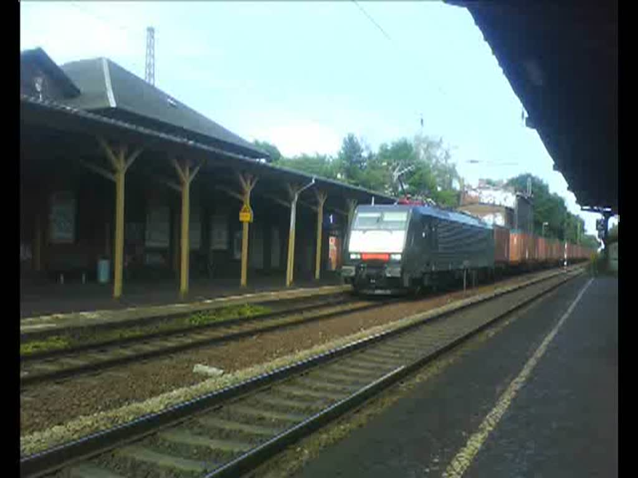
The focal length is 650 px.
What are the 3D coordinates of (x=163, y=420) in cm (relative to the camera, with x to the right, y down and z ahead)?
(-148, 173, 618)

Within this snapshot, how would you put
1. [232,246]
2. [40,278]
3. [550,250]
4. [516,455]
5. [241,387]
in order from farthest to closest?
[550,250], [232,246], [40,278], [241,387], [516,455]

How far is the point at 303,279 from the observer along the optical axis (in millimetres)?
28078

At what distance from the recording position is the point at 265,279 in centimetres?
2672

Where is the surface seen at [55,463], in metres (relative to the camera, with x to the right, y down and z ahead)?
(-2.01, 1.71, 4.94)

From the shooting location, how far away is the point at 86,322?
12109 millimetres

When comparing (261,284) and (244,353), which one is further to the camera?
(261,284)

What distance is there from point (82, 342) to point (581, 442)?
28.1 ft

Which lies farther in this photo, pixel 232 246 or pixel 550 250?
pixel 550 250

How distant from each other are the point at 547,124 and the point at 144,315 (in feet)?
37.3

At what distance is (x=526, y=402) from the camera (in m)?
7.57

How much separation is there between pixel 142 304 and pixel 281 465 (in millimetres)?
10738

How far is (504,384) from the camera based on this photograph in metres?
8.60

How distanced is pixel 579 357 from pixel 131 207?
16046mm

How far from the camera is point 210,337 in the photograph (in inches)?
490

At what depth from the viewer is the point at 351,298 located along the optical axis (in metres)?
22.1

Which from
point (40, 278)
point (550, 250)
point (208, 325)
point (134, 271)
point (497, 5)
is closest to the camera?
point (497, 5)

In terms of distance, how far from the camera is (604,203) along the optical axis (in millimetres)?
41750

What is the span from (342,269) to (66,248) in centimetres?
860

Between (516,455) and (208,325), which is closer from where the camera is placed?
(516,455)

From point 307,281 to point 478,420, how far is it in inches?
784

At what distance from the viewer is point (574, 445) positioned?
5879mm

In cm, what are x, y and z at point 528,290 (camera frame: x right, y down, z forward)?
(912, 227, 2830)
